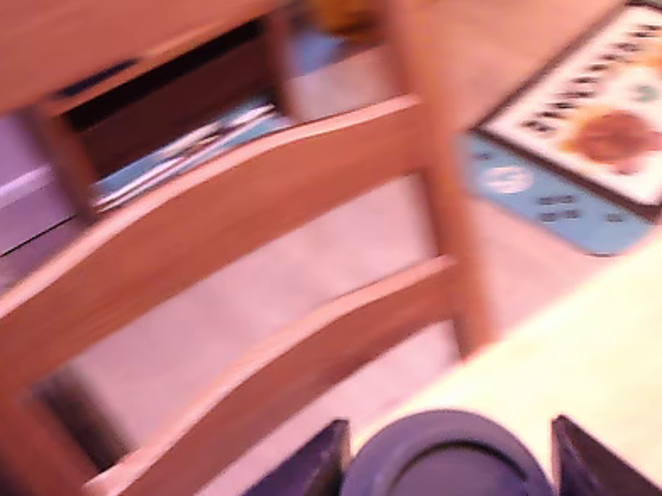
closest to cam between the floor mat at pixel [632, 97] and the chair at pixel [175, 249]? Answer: The chair.
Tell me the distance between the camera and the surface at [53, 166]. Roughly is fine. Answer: 1.2m.
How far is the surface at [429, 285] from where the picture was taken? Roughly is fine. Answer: 0.5m.
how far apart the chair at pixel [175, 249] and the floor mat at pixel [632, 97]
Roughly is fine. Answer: 1.3m.
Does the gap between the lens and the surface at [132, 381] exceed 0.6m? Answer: Yes.
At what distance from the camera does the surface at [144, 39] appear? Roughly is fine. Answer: 0.4m.
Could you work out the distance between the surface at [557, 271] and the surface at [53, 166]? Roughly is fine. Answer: 0.8m.
